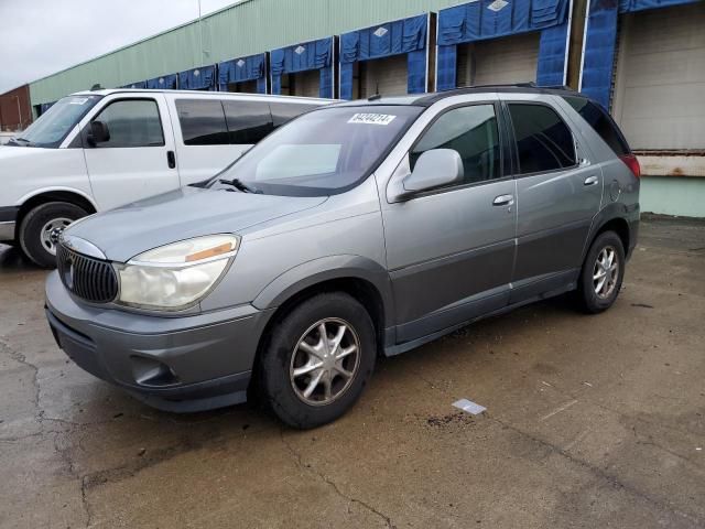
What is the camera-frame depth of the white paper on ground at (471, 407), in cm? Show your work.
Edges: (455, 401), (482, 412)
Physical size across the view ≈ 17.4 cm
Apparent size = √((482 - 455)² + (412 - 401)²) = 29 px
Focal length ≈ 560 px
Depth = focal length · physical size / apparent size = 560 · 17.4 / 29 = 336.0 cm
